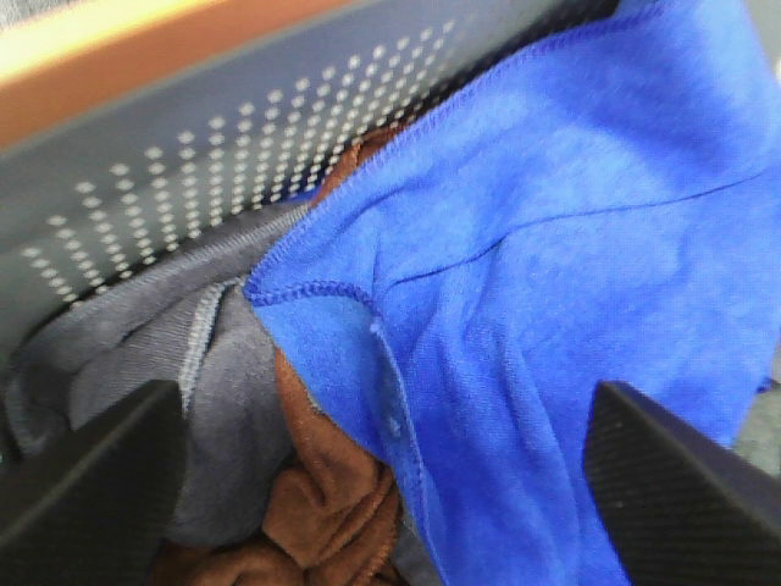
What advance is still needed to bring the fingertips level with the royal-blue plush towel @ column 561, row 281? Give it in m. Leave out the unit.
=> 0.125
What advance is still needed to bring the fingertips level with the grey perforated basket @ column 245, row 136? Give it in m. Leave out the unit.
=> 0.103
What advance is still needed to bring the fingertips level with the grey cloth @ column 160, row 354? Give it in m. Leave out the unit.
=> 0.098
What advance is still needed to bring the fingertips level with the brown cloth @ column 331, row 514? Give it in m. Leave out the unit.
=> 0.089
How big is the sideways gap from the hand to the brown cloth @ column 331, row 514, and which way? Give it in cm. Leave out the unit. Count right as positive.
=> -2.1
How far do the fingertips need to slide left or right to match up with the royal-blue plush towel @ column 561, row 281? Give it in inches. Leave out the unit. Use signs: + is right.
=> 2.9
